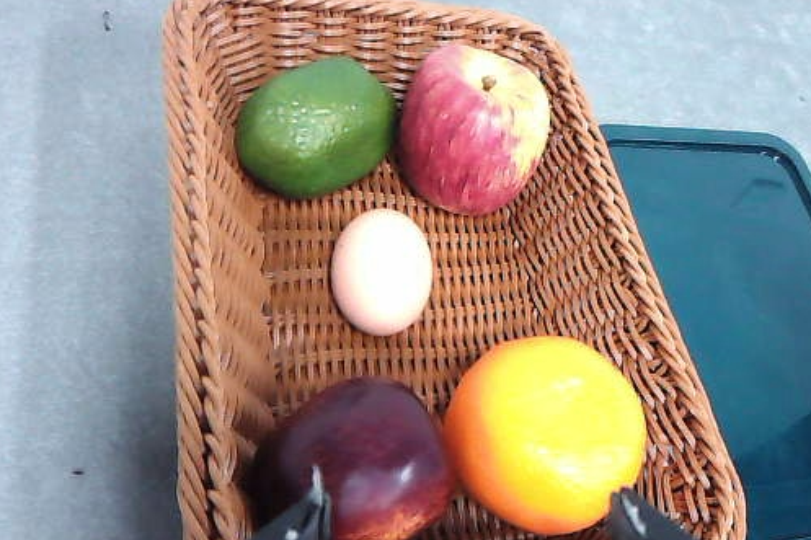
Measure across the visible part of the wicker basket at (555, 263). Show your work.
Real span: about 19.8 cm
Edges: (176, 280), (650, 266)
Apparent span = sqrt((650 - 176)^2 + (280 - 266)^2) = 474 px
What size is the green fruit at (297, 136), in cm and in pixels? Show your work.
Real span: about 7.5 cm
Edges: (242, 164), (388, 91)
Apparent span = sqrt((388 - 242)^2 + (164 - 91)^2) = 163 px
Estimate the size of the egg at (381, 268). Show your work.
Real span: about 5.5 cm
Edges: (381, 209), (381, 335)
Apparent span = 335 - 209 = 126 px
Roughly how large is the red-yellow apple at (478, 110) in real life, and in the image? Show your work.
Real span: about 7.5 cm
Edges: (446, 207), (497, 55)
Apparent span = sqrt((497 - 446)^2 + (207 - 55)^2) = 160 px
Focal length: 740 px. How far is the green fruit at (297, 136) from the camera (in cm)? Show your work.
Distance = focal length * real span / apparent span = 740 * 7.5 / 163 = 34.0 cm
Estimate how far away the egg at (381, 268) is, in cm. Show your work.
Distance = focal length * real span / apparent span = 740 * 5.5 / 126 = 32.3 cm
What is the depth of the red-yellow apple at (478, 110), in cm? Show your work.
Distance = focal length * real span / apparent span = 740 * 7.5 / 160 = 34.7 cm
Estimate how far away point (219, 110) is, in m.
0.332
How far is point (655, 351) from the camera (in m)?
0.317
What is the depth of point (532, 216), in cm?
38.2
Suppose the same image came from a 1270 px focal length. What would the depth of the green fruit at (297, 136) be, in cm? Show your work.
Distance = focal length * real span / apparent span = 1270 * 7.5 / 163 = 58.4 cm
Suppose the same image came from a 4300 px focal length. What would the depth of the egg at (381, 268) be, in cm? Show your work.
Distance = focal length * real span / apparent span = 4300 * 5.5 / 126 = 187.7 cm
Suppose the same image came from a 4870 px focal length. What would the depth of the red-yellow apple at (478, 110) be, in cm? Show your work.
Distance = focal length * real span / apparent span = 4870 * 7.5 / 160 = 228.3 cm
